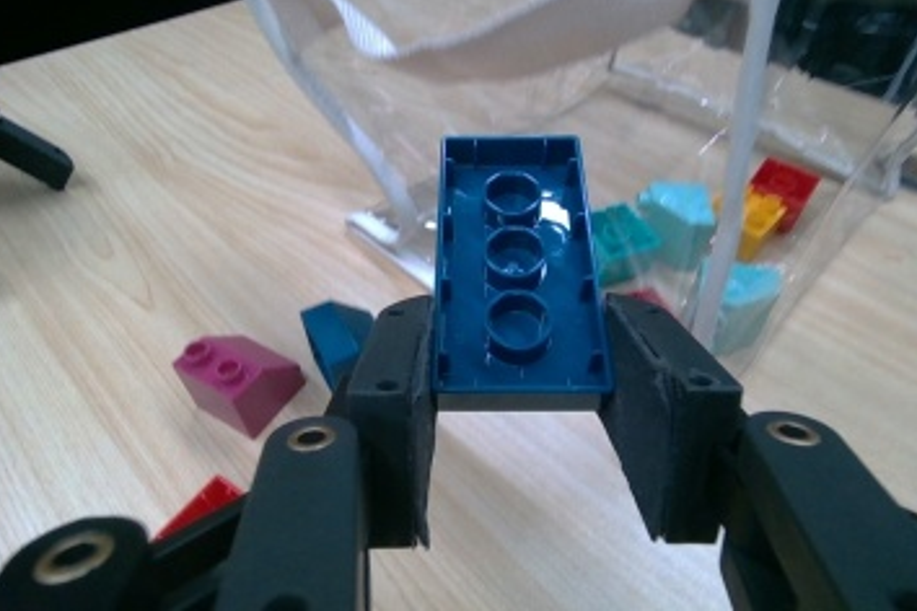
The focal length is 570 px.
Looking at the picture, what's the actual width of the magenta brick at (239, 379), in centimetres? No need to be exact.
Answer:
approximately 4 cm
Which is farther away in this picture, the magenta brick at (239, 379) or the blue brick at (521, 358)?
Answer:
the magenta brick
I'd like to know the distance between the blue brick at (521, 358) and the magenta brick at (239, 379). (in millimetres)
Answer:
approximately 144 mm
